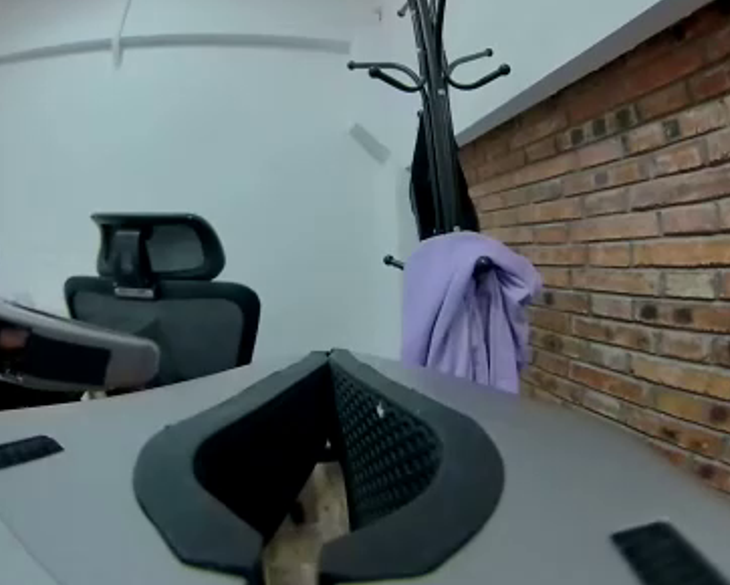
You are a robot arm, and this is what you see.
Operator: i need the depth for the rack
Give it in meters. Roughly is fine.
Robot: 0.45 m
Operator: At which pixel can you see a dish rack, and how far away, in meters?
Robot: no dish rack in this image
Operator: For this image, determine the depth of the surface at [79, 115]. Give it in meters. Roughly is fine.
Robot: 0.91 m
